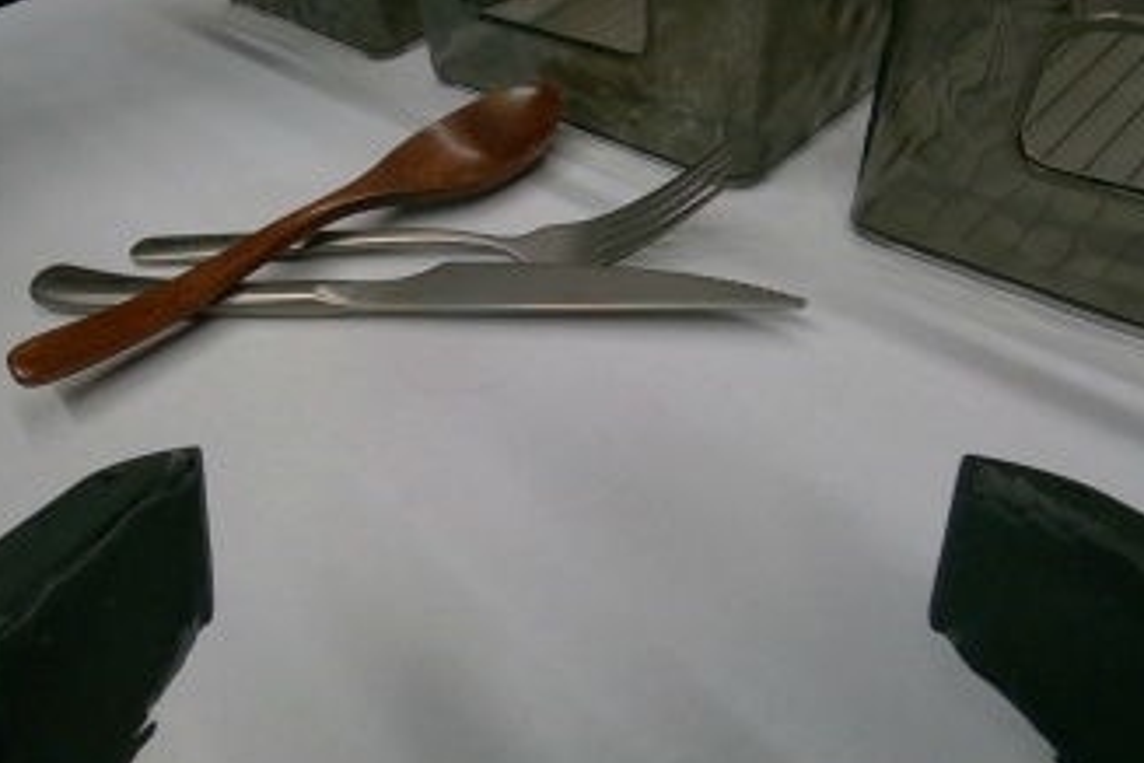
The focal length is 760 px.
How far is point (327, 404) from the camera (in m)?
0.192
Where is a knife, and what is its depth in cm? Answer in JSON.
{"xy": [463, 285], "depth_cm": 20.7}
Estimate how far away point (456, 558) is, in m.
0.156
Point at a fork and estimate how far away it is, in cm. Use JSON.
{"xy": [599, 239], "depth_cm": 21.2}
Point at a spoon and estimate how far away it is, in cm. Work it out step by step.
Pixel: (470, 152)
Edges: (8, 355), (558, 111)
Size in pixels = √((558 - 8)² + (355 - 111)²) = 602 px
Real size ≈ 17.2 cm
Depth = focal length · real size / size in pixels = 760 · 17.2 / 602 = 21.7 cm
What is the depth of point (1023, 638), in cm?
7.5
